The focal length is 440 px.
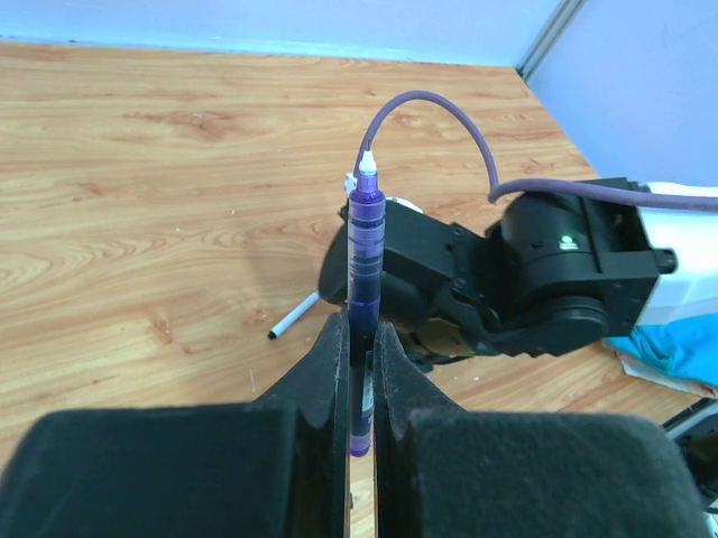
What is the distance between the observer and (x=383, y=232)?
0.116m

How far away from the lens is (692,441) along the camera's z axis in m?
0.517

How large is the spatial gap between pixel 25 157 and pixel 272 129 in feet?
0.918

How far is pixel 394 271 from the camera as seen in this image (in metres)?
0.231

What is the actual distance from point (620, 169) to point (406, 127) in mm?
447

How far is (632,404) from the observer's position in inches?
21.57

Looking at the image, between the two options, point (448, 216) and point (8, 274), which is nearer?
point (8, 274)

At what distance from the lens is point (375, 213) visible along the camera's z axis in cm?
11.1

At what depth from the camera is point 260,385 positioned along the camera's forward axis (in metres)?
0.412

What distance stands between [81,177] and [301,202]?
239 millimetres

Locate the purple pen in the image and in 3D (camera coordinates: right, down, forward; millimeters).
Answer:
(365,258), at (0, -4, 117)

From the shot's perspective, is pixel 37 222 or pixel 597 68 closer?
pixel 37 222

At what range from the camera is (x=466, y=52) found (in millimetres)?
872

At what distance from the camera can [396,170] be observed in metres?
0.635

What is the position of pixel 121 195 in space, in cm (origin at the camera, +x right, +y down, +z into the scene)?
(-26.3, -8.4, 46.8)

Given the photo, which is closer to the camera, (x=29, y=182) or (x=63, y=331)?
(x=63, y=331)

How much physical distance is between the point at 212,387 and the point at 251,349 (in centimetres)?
5.1

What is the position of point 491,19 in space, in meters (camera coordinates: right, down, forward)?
(0.241, -0.485, 0.829)
